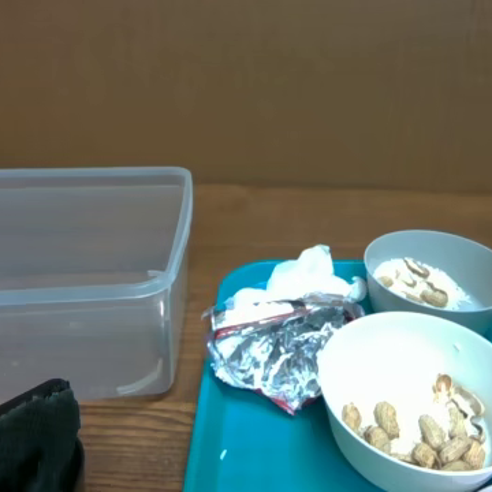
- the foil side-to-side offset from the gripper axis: left by 1.4cm
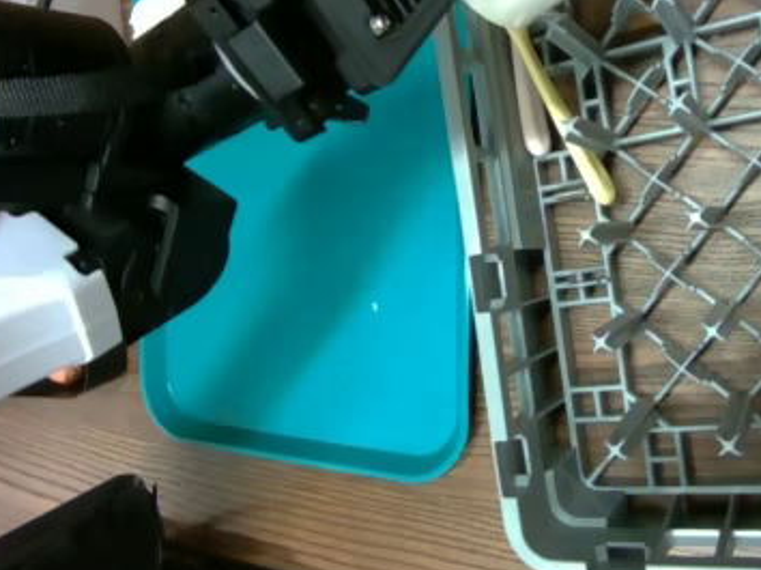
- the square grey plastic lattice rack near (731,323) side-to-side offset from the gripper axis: right by 13.7cm
